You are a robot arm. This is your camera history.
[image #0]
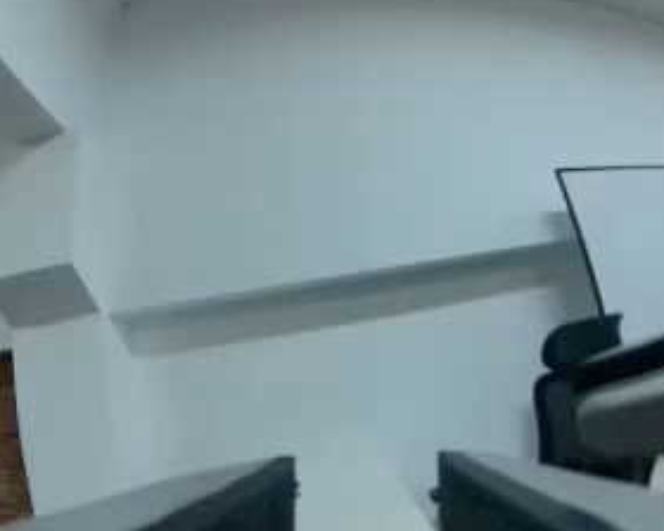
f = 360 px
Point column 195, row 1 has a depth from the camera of 57.9 in.
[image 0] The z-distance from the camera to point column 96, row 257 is 42.2 in.
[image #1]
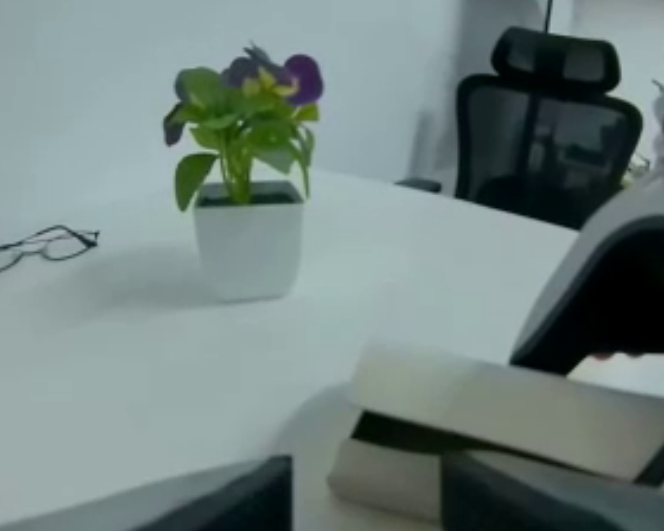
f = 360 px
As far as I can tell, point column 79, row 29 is 12.0 in from the camera.
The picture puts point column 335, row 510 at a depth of 4.5 in.
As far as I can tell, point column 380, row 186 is 20.9 in from the camera.
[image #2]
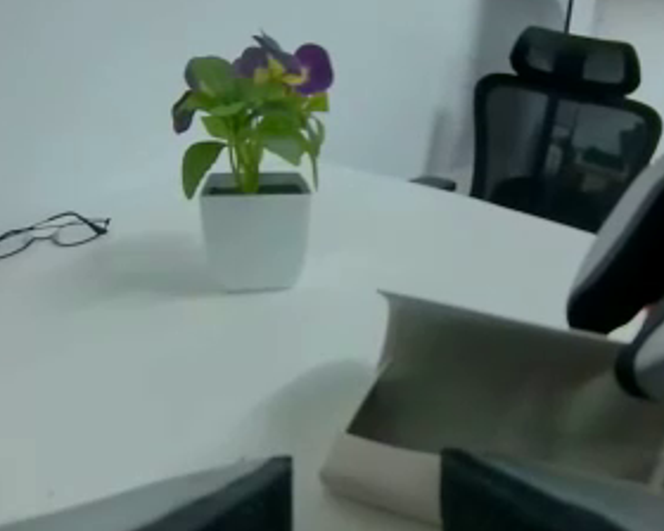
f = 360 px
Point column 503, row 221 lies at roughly 16.0 in from the camera.
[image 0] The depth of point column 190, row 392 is 45.7 in.
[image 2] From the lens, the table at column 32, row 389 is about 5.6 in away.
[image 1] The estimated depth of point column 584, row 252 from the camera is 5.2 in.
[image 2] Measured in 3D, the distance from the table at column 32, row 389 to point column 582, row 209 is 41.6 in.
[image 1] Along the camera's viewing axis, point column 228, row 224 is 8.0 in out.
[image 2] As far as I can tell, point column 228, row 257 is 8.5 in from the camera.
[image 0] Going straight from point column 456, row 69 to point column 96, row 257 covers 61.6 in.
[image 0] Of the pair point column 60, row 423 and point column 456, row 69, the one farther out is point column 456, row 69.
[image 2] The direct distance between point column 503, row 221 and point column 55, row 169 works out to 20.5 in.
